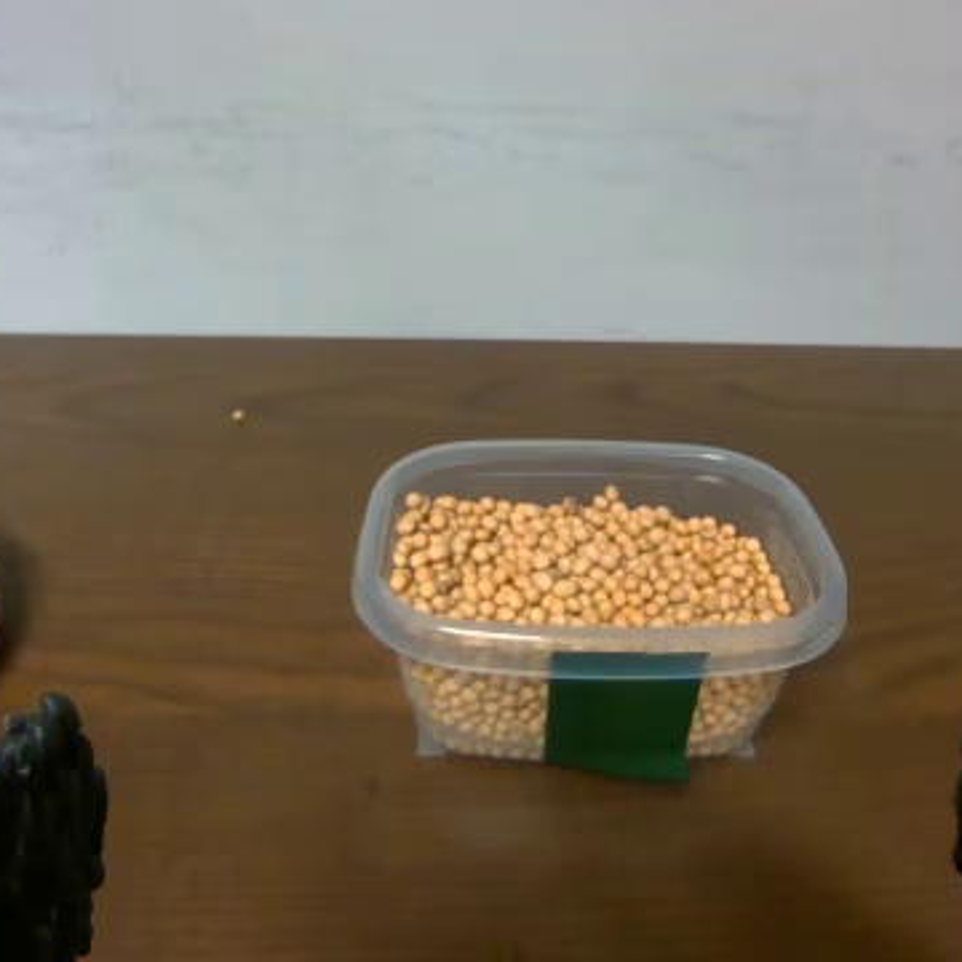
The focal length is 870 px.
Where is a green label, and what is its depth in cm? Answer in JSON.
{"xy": [621, 696], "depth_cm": 26.2}
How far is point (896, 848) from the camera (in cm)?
27.5
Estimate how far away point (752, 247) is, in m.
0.59
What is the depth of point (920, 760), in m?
0.31
